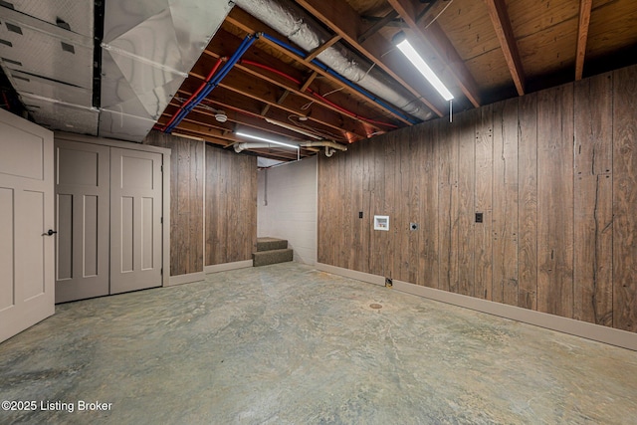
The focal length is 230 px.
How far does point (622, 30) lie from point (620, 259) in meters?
1.97

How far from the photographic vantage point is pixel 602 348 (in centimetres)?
210

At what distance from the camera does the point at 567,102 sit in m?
2.37

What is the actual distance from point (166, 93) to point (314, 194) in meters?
3.48

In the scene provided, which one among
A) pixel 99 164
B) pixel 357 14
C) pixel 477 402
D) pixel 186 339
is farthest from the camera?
pixel 99 164

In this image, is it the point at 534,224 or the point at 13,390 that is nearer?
the point at 13,390

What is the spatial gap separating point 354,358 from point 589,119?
3213mm

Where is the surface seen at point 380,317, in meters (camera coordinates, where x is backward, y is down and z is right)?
(-2.71, 1.23, 0.73)

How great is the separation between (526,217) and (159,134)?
5306mm

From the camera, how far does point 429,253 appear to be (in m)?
3.35

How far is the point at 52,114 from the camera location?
2.43 meters

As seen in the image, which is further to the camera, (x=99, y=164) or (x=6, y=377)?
(x=99, y=164)

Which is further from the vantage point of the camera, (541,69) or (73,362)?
(541,69)

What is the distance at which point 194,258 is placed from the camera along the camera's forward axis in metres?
4.17

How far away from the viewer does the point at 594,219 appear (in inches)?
88.9

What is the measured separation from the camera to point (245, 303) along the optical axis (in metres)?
3.08

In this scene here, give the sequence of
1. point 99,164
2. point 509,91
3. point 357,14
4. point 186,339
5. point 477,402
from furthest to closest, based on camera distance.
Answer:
point 99,164, point 509,91, point 186,339, point 357,14, point 477,402

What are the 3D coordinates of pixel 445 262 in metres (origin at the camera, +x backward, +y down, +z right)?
(-3.18, 0.69, 1.75)

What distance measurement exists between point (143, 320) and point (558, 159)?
4804 mm

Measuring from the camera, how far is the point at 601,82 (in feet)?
7.25

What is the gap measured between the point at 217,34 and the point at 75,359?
117 inches

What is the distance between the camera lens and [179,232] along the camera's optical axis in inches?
159

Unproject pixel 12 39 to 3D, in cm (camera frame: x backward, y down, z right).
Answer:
(-139, -104, -184)
